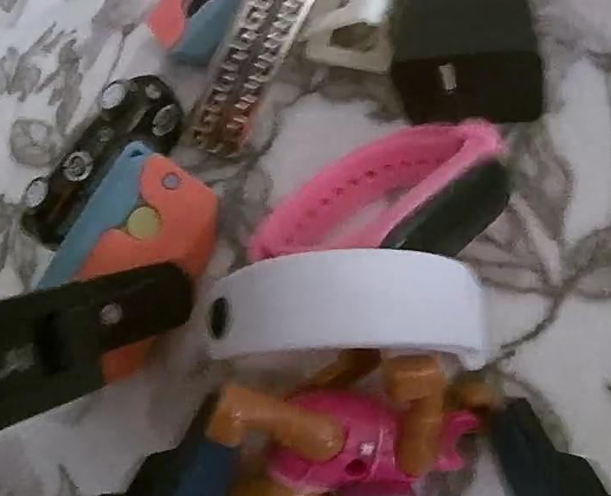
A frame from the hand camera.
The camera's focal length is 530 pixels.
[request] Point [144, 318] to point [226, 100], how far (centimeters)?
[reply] 7.4 centimeters
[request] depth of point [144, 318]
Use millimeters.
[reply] 141 millimeters
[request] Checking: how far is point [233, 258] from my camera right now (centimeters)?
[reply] 16.8 centimeters
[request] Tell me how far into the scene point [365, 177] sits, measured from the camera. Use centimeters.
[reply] 15.1 centimeters
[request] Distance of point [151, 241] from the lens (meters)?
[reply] 0.156 meters
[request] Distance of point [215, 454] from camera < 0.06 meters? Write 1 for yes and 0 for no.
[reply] 0
